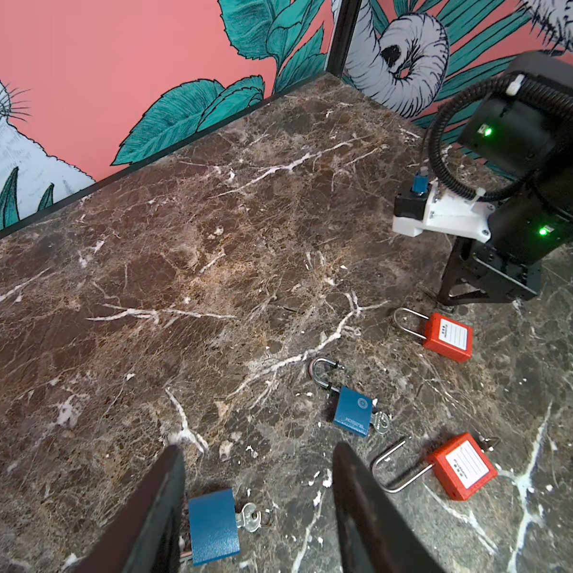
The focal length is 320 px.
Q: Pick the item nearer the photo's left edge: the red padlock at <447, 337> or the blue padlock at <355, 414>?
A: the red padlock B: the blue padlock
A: B
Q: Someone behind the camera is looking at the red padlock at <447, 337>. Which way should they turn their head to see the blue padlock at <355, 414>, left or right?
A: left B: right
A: A
